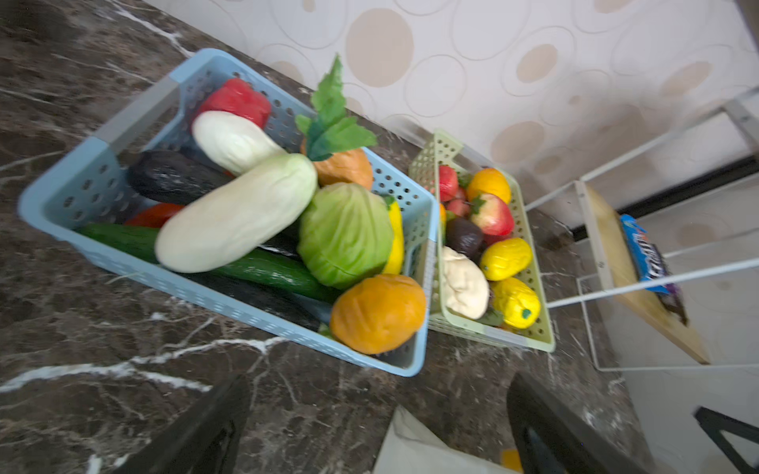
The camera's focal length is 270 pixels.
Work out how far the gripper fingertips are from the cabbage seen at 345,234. Around 5.6 inches, I'd say.
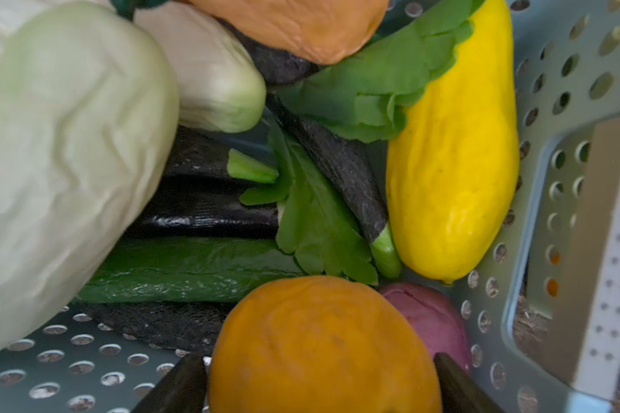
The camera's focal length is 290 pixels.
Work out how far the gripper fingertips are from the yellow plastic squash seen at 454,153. Around 3.7 inches, I'd say.
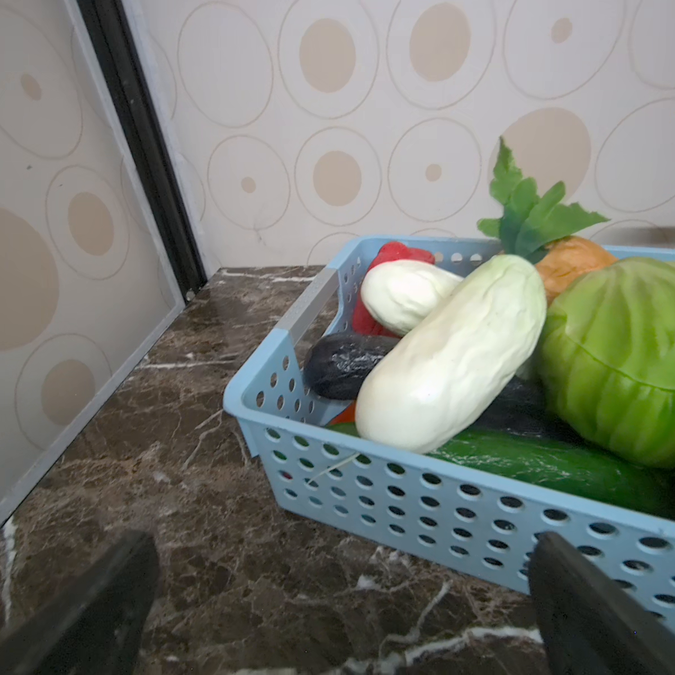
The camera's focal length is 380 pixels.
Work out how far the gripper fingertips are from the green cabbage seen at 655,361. Around 5.6 inches, I'd say.
